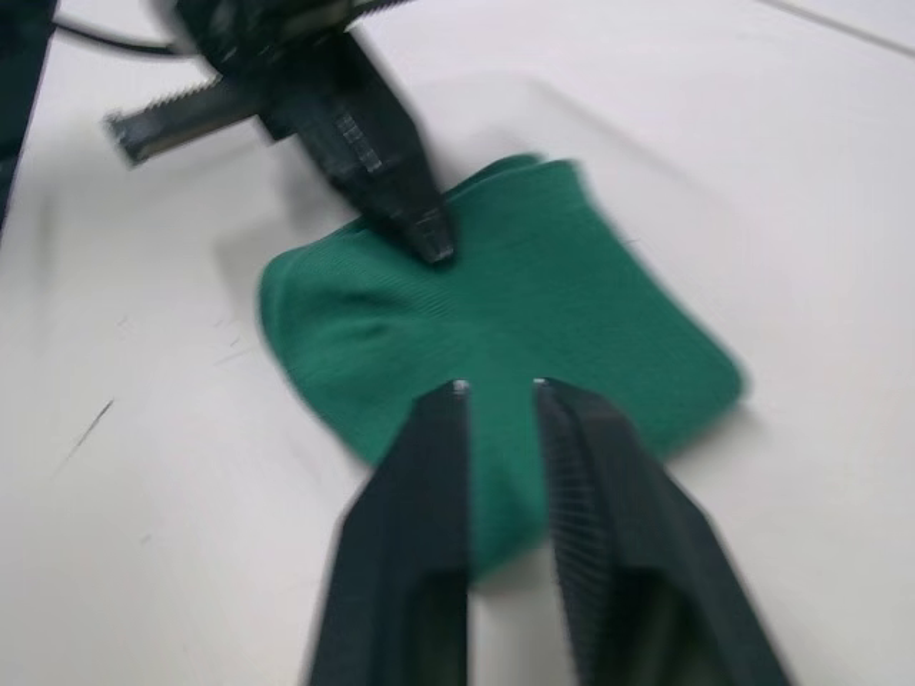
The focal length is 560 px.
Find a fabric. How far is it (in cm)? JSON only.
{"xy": [545, 296], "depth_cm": 15.8}
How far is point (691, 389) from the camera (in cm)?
14.2
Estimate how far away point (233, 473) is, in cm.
15.0
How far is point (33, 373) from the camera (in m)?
0.184
